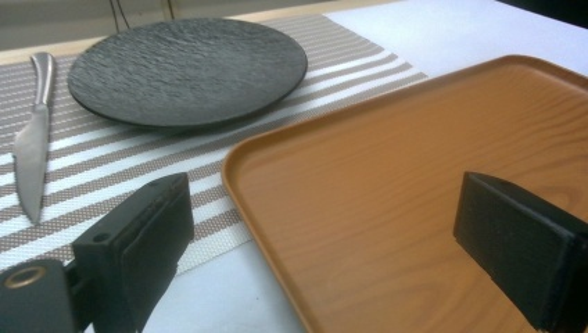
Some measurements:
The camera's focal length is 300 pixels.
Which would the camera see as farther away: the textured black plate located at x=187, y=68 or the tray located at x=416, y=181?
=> the textured black plate
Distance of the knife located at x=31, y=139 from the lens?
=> 220 mm
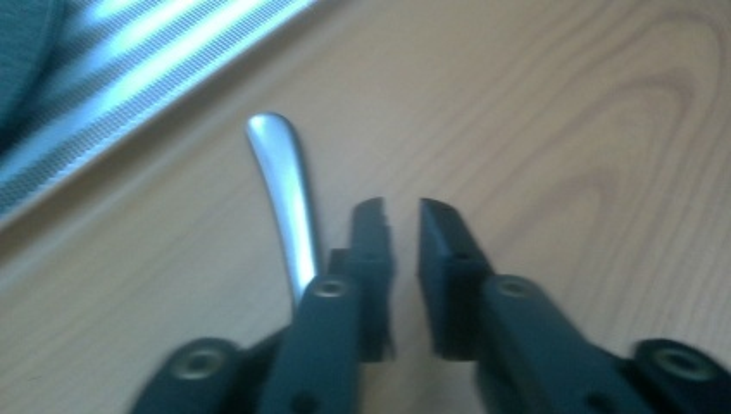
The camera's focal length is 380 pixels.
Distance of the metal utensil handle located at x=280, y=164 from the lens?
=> 141 mm
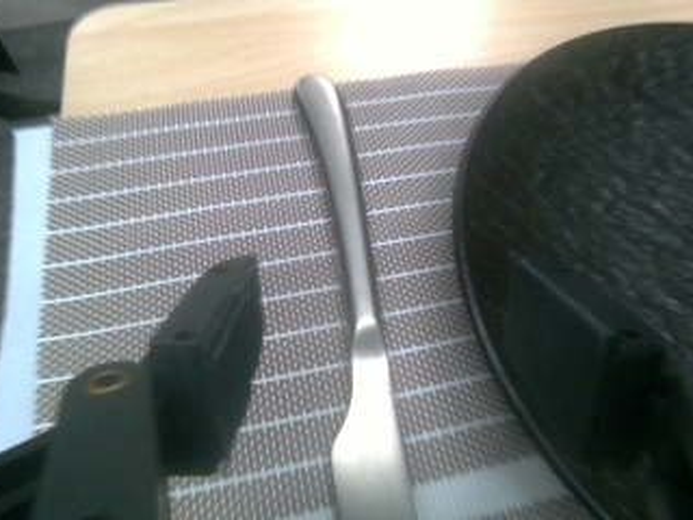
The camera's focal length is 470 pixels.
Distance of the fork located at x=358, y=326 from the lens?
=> 151 mm
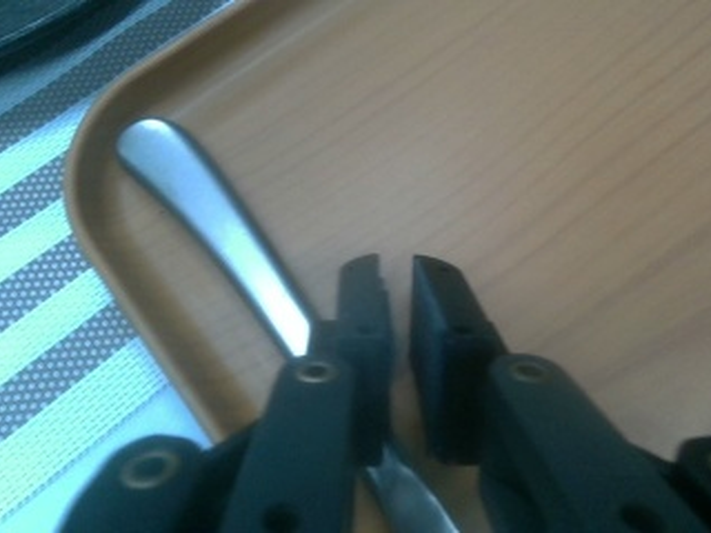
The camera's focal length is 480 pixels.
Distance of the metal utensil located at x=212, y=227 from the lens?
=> 117 mm
